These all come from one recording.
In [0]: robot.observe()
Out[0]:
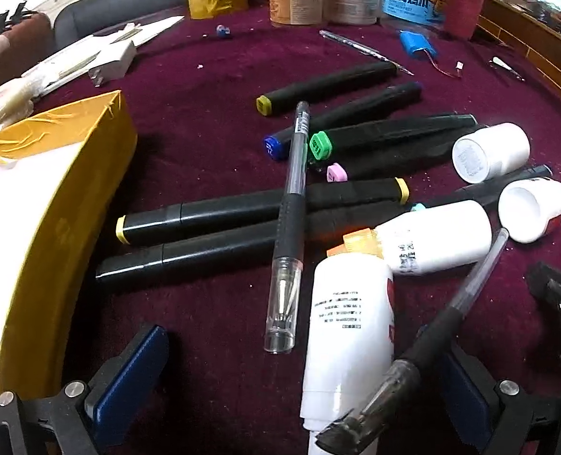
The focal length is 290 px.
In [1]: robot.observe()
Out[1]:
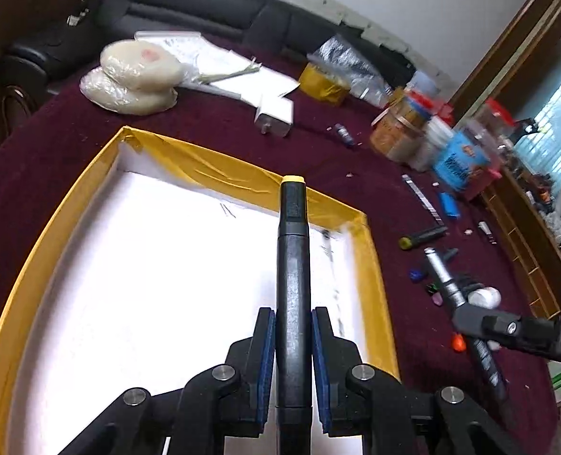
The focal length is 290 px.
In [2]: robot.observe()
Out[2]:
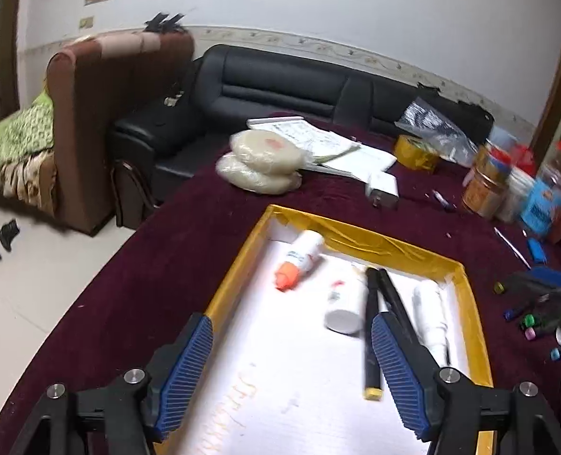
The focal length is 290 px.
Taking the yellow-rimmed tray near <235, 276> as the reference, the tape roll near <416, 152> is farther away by 36.0 centimetres.
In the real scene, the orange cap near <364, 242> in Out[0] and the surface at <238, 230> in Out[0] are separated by 5.1 centimetres, point to point.
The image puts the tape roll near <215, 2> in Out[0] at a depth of 37.6 centimetres.
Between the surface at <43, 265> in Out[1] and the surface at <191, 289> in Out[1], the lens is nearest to the surface at <43, 265> in Out[1].
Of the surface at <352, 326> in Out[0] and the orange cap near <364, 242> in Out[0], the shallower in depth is the surface at <352, 326> in Out[0].
